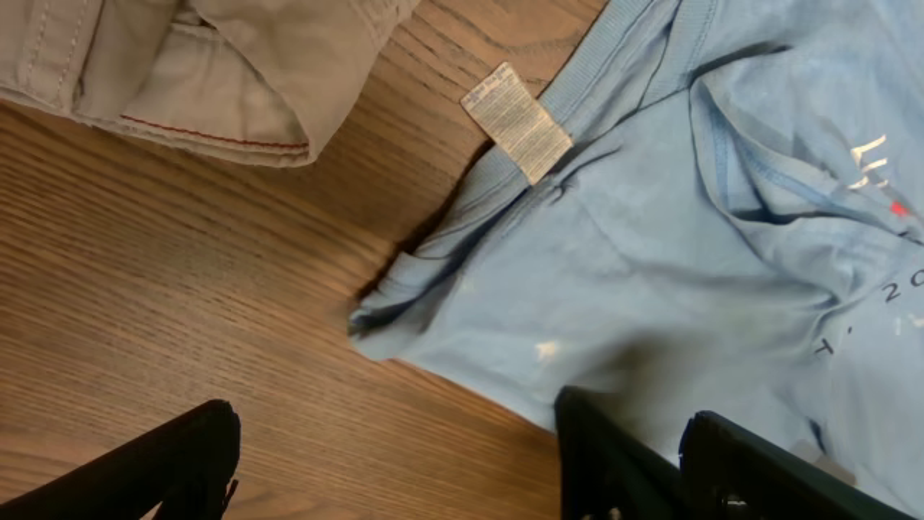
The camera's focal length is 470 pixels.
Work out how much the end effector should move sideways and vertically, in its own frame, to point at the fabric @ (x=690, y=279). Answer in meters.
0.123 meters to the right, 0.048 meters down
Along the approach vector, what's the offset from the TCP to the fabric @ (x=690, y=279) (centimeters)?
approx. 15.3 centimeters
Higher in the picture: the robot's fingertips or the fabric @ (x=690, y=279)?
the fabric @ (x=690, y=279)
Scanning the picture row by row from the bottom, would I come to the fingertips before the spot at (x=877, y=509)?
no
